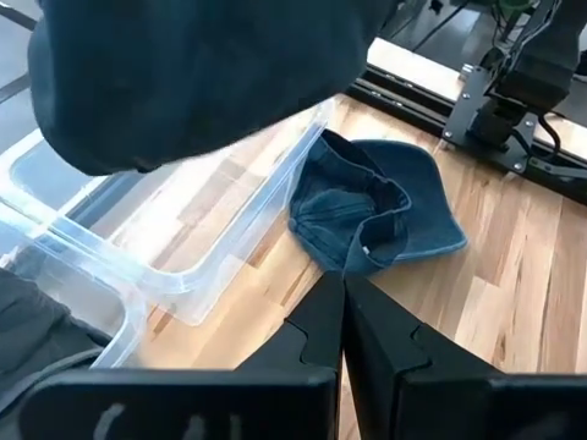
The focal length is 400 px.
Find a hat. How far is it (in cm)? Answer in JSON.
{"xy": [372, 220], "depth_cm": 45.0}
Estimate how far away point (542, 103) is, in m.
0.496
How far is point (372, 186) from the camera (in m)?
0.499
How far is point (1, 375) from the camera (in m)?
0.282
